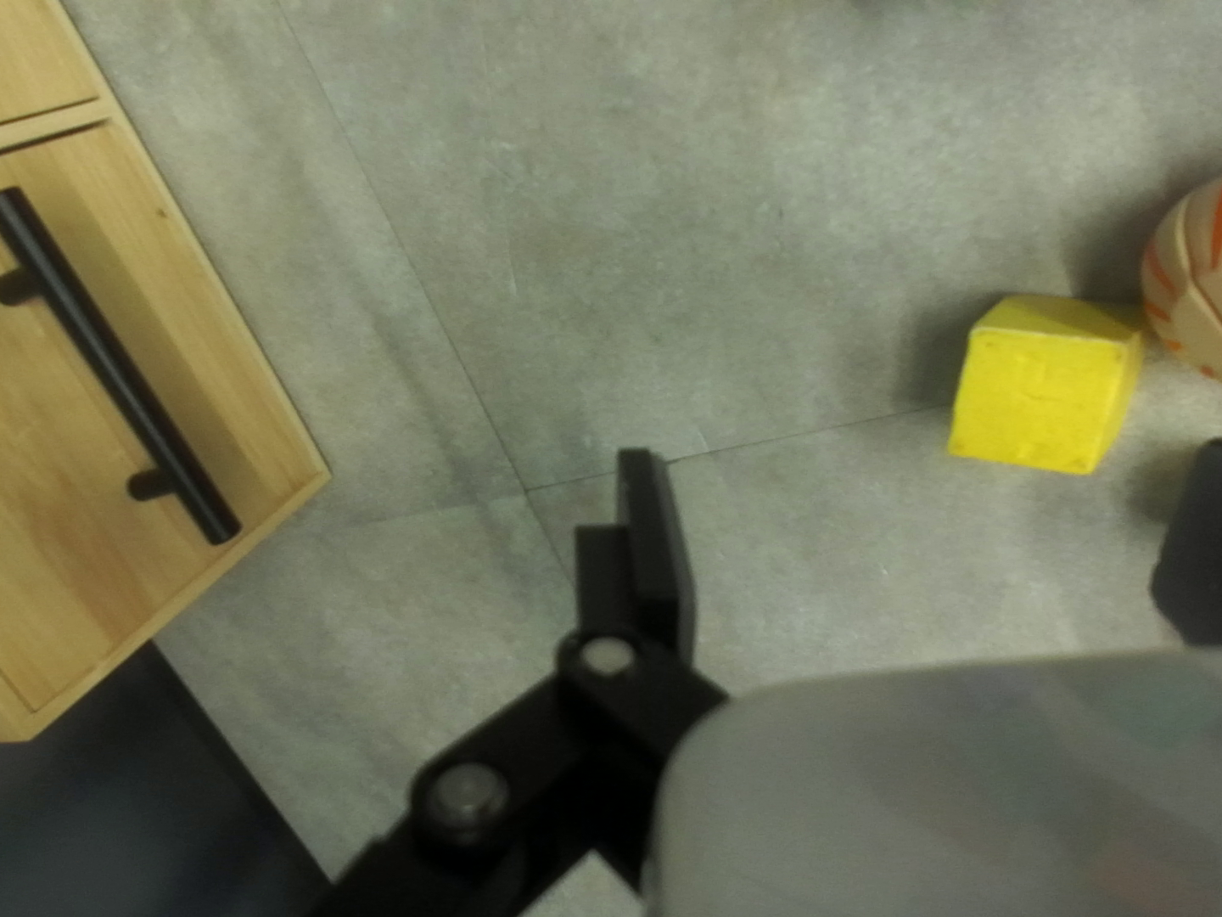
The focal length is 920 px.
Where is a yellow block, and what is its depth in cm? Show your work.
Position in the image: (1045, 383)
Endpoints: (1034, 468), (1062, 297)
Size in the image = sqrt((1062 - 1034)^2 + (468 - 297)^2) = 173 px
True size: about 4.7 cm
Depth = focal length * true size / size in the image = 920 * 4.7 / 173 = 25.0 cm
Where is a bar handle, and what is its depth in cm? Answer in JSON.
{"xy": [110, 365], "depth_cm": 28.7}
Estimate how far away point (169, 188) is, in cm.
35.7
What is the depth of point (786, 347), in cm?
29.5
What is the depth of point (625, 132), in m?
0.279
